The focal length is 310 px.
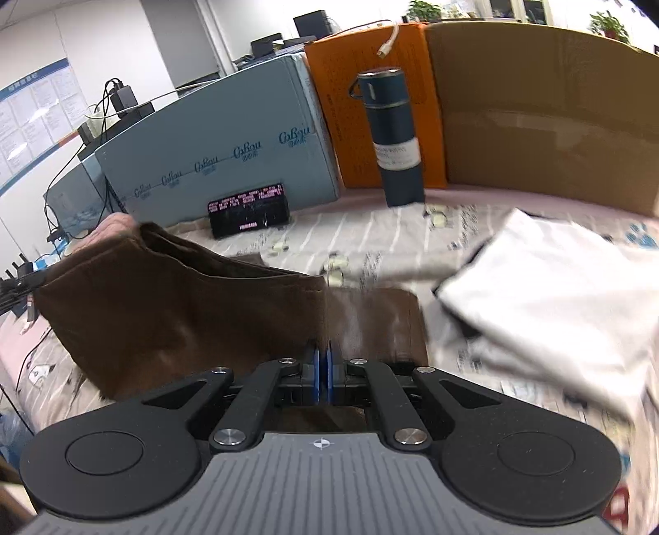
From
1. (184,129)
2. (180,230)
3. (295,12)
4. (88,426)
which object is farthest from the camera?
(295,12)

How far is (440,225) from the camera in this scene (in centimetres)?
40.4

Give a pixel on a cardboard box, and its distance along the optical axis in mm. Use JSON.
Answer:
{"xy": [548, 123], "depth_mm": 317}

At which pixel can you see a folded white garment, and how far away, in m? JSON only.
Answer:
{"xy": [548, 296], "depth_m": 0.237}

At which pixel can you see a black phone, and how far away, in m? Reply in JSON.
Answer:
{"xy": [247, 210], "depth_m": 0.548}

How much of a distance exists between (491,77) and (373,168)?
266 millimetres

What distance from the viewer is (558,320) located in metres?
0.216

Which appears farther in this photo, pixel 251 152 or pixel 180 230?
pixel 180 230

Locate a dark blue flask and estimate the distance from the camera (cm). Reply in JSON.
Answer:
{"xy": [391, 136], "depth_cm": 38.4}

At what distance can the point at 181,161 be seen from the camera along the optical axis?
514mm

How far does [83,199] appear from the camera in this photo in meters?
0.634

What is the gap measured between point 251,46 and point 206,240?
13.313ft

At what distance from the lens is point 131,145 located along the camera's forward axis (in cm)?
48.7

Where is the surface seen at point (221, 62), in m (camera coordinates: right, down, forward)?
(-1.323, -2.826, 3.223)

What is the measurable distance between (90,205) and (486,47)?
92.9 centimetres

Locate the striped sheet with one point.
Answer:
(371, 247)

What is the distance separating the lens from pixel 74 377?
1.255ft

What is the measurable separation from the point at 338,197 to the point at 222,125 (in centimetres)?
24.7

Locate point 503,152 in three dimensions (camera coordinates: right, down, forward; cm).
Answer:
(28.9, -19.1, 39.4)

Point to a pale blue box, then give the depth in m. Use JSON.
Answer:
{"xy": [214, 144], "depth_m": 0.487}

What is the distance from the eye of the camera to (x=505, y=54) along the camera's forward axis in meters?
0.284

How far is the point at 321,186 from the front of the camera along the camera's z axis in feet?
1.742

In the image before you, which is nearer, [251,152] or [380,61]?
[380,61]
